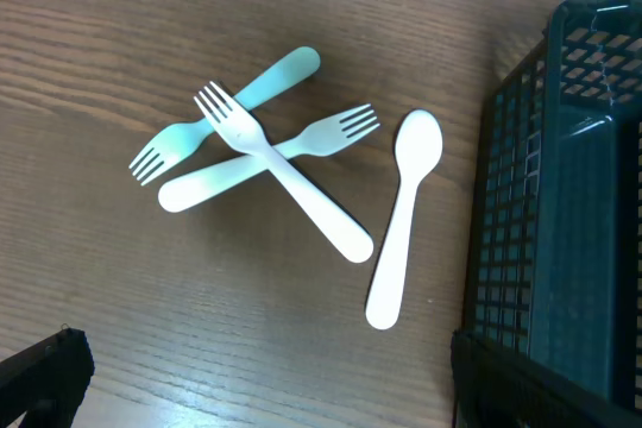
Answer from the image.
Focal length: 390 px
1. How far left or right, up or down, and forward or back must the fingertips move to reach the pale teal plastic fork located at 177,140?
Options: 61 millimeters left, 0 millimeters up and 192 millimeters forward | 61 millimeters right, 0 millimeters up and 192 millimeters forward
61 millimeters left, 0 millimeters up and 192 millimeters forward
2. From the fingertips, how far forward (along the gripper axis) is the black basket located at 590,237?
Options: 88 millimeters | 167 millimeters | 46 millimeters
167 millimeters
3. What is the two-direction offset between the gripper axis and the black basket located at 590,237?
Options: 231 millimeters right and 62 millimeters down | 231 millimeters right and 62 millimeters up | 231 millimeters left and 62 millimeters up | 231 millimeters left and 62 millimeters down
231 millimeters right and 62 millimeters down
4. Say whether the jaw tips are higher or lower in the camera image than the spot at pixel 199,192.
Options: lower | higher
lower
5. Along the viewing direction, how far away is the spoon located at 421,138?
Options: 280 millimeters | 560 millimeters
280 millimeters
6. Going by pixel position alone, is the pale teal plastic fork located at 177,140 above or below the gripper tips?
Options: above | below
above
